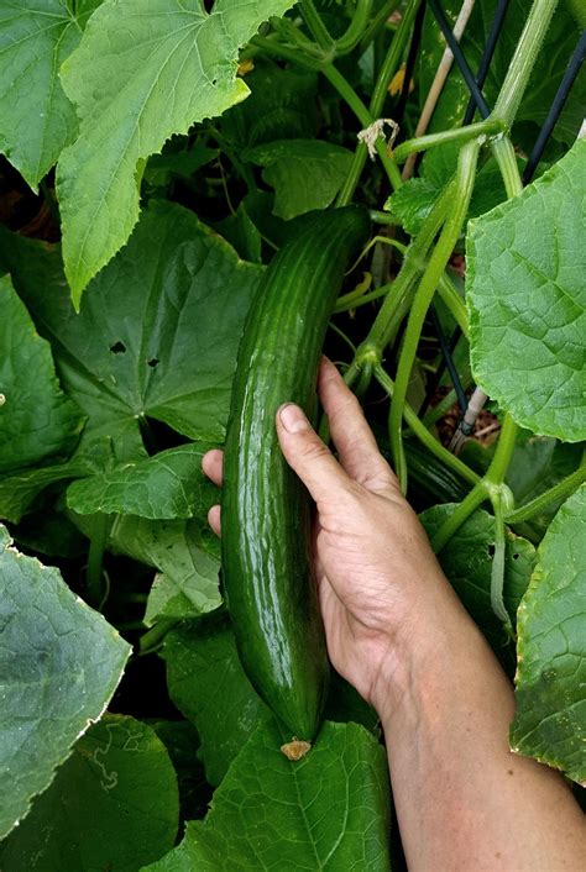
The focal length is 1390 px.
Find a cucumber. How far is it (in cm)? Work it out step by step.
Pixel: (270, 477)
Edge pixels: (284, 725), (314, 214)
Apparent size = sqrt((314 - 284)**2 + (725 - 214)**2) = 512 px
Actual size ~ 24.5 cm
Distance = focal length * actual size / apparent size = 1390 * 24.5 / 512 = 66.5 cm
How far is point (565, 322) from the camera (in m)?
0.552
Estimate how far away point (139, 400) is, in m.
0.777
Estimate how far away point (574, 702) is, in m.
0.551
